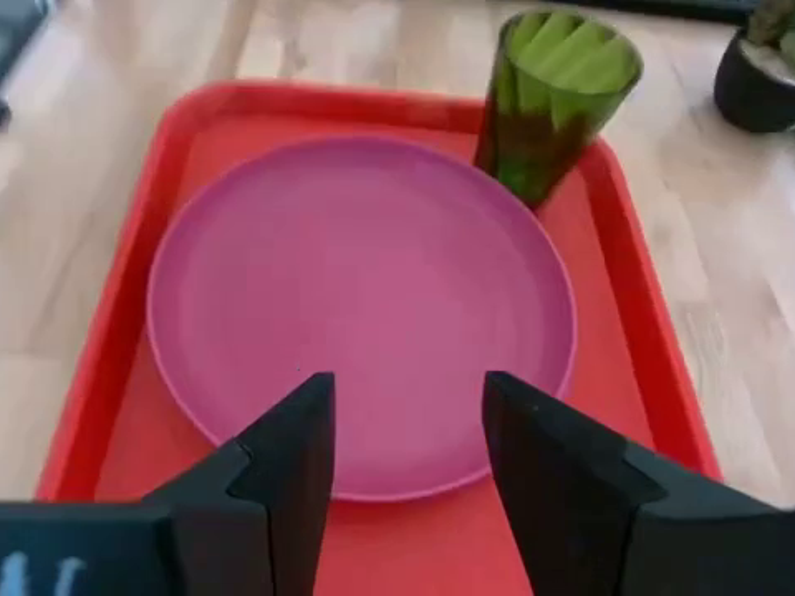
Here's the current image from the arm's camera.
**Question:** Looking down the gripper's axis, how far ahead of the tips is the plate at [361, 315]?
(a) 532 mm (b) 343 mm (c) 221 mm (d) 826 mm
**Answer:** c

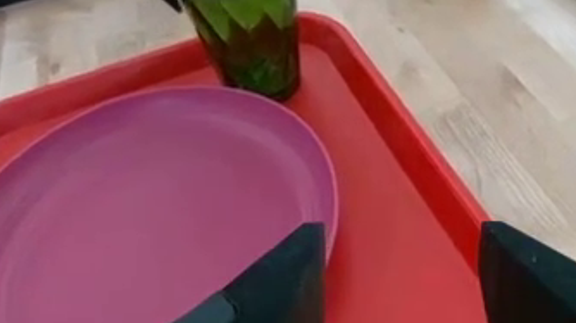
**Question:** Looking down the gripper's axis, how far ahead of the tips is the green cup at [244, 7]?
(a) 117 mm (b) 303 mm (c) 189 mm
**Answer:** b

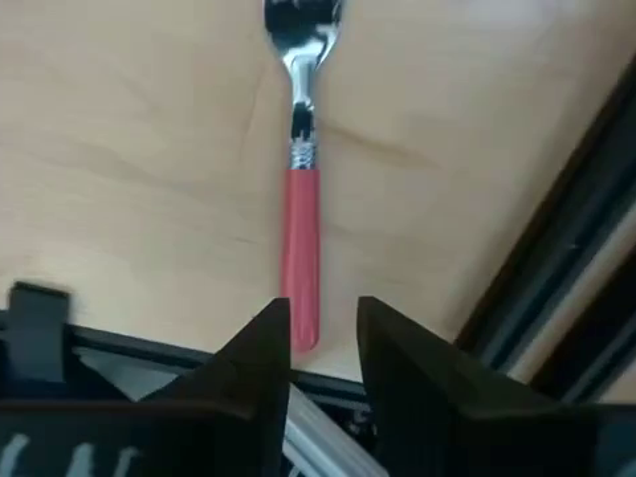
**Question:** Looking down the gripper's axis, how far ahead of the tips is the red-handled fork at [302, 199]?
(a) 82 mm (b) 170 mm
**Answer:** a

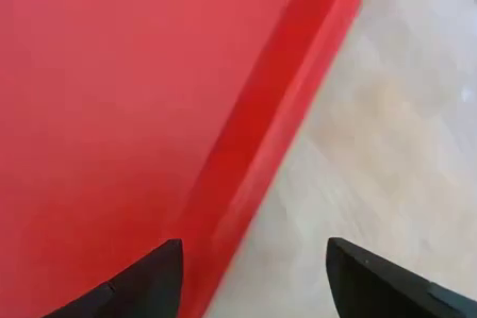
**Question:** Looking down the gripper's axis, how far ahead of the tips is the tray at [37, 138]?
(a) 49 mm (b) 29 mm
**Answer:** b

